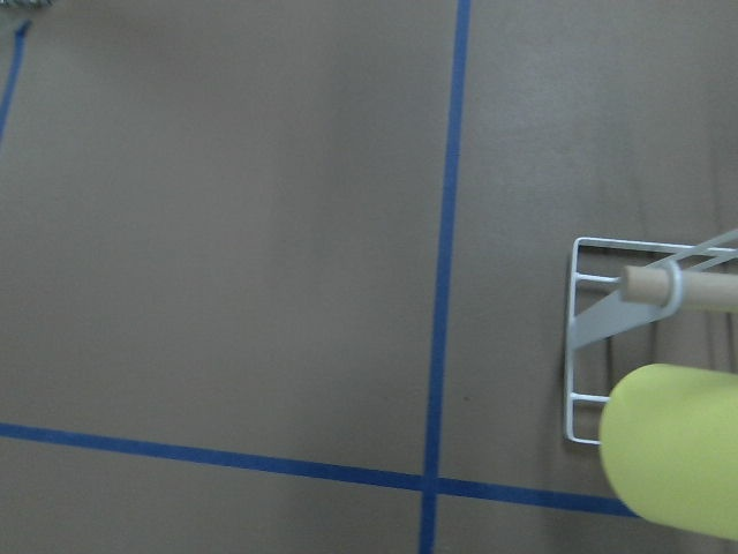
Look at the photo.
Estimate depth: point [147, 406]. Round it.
~15 inches
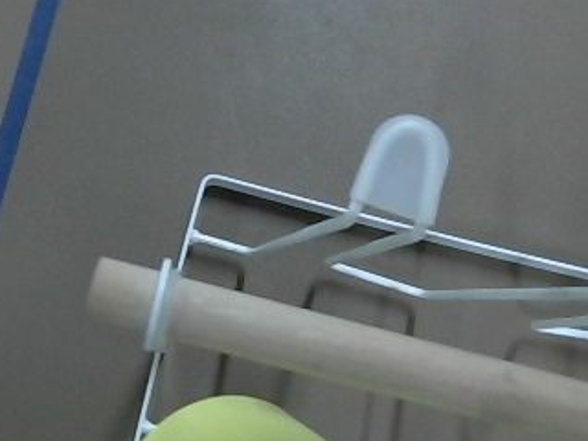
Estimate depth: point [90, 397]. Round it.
~13 inches
